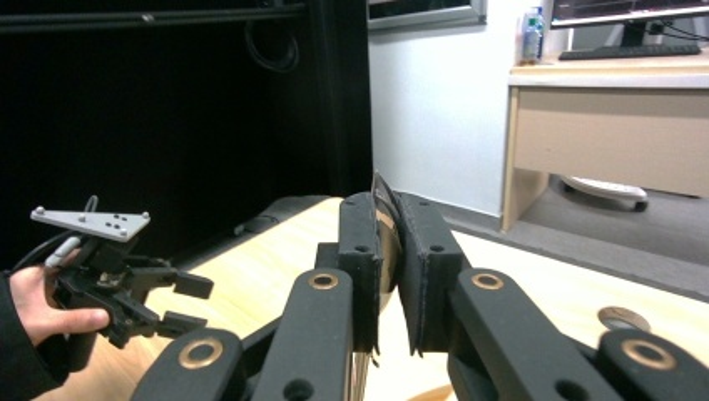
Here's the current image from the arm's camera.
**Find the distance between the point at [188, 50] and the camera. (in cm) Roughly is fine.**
144

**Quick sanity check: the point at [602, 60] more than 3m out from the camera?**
no

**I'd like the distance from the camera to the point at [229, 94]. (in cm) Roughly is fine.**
162

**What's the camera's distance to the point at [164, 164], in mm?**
1476

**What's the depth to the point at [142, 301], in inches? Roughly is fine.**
15

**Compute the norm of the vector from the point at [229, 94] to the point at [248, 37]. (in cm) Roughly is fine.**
26

